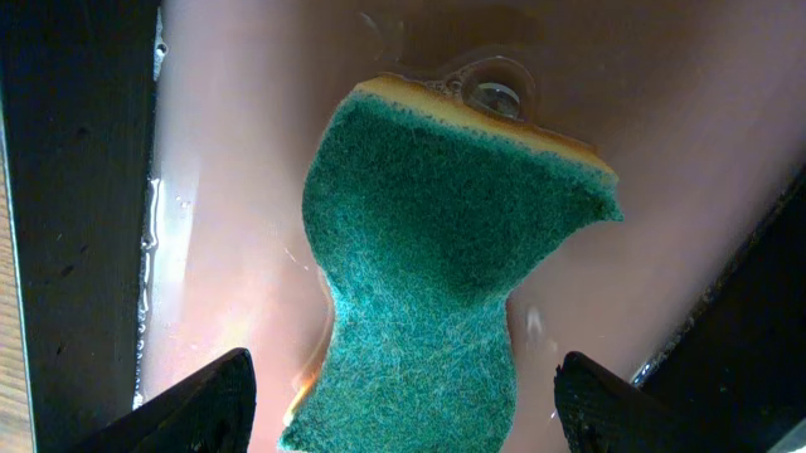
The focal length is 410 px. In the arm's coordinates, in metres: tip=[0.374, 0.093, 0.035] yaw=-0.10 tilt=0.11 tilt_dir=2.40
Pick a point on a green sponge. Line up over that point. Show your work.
Green sponge: at (440, 263)
Spot straight below the gripper: (407, 332)
Offset right in the picture: about 0.008 m
Offset up in the picture: about 0.022 m
Picture right, in the arm's axes = (cos(yaw), sin(yaw)) = (cos(-0.10), sin(-0.10)) = (0.995, -0.100)
Picture up, in the arm's axes = (-sin(yaw), cos(yaw)) = (0.100, 0.995)
Move = offset right * picture right + offset up * picture up = 0.008 * (0.995, -0.100) + 0.022 * (0.100, 0.995) = (0.010, 0.021) m
Target = tip + move = (0.374, 0.093) + (0.010, 0.021) = (0.384, 0.114) m
Length of the move = sqrt(0.010^2 + 0.021^2) = 0.023 m
Lined up before the move (within 0.02 m)? 0.023 >= 0.02, so no
